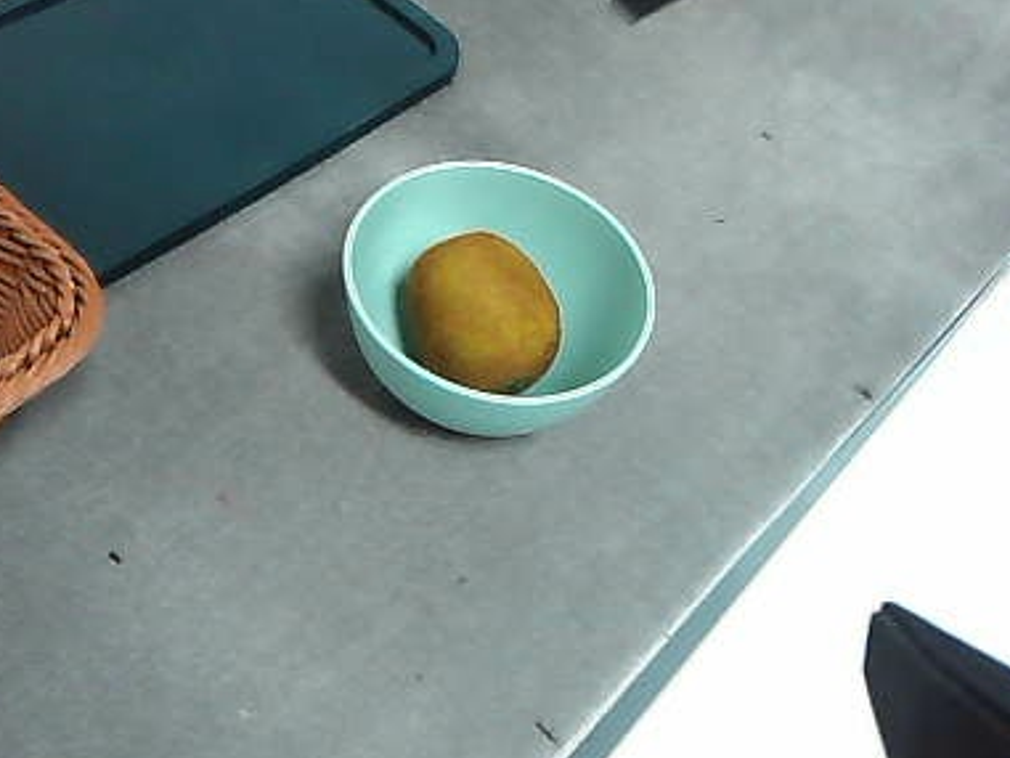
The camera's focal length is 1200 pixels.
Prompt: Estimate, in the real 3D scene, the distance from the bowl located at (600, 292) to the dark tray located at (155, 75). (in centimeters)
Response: 23.5 centimeters

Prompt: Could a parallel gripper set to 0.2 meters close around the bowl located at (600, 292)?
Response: yes

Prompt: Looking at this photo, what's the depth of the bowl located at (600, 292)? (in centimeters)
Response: 48.8 centimeters

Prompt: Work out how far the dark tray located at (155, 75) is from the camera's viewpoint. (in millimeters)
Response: 561 millimeters

